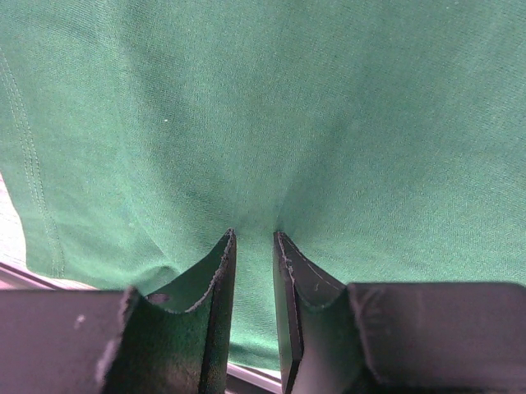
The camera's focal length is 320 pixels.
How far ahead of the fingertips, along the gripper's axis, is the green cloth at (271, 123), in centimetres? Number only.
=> 2.1
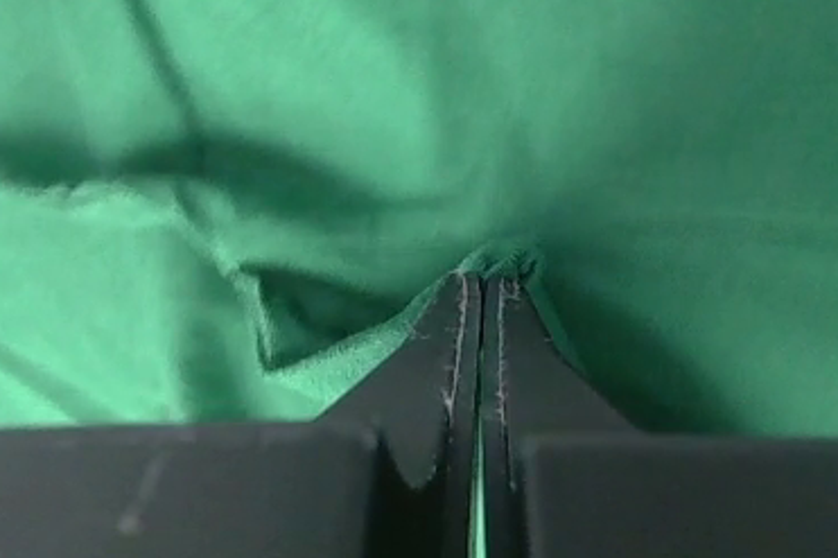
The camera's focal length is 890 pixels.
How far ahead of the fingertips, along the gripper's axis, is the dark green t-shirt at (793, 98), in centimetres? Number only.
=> 1.2
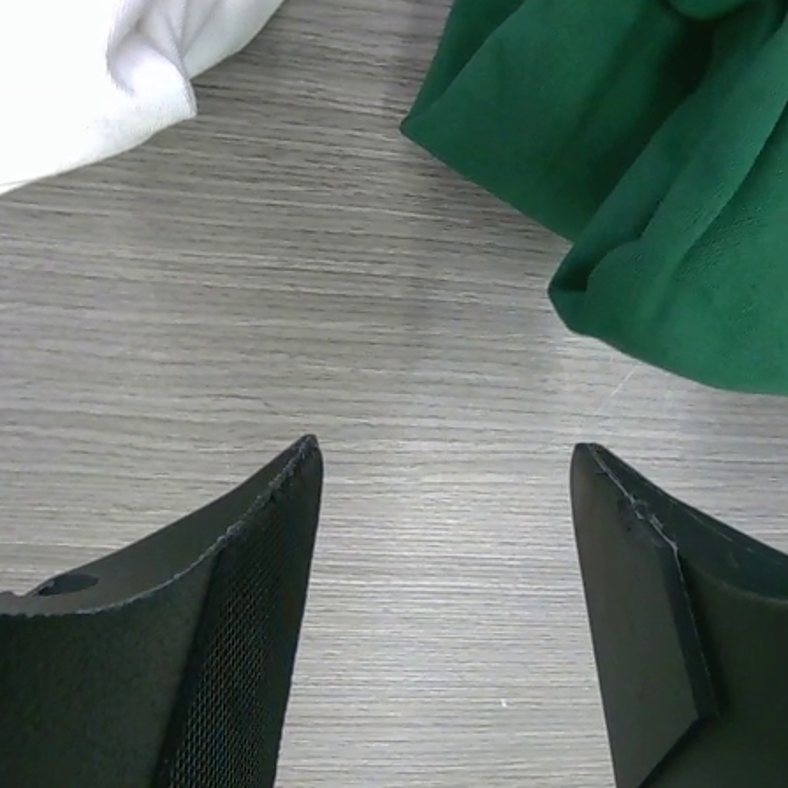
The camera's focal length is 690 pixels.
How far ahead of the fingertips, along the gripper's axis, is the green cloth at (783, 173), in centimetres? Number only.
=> 3.1
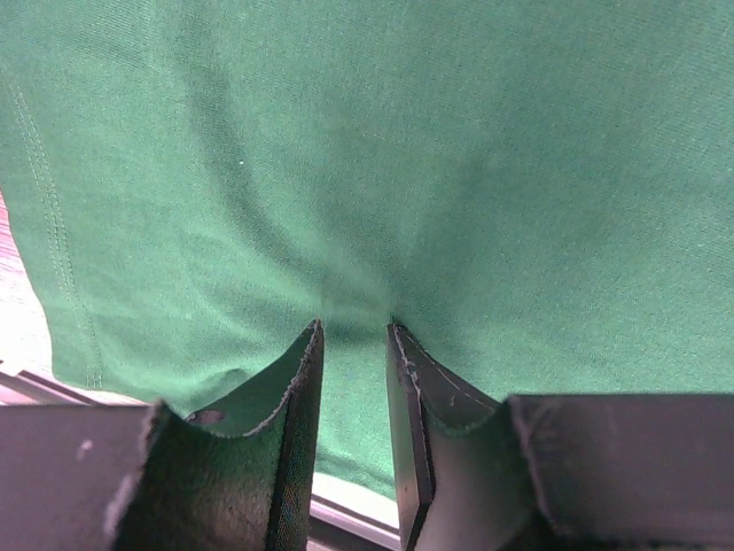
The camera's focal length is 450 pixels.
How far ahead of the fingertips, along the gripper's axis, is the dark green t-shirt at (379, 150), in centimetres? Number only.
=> 2.3
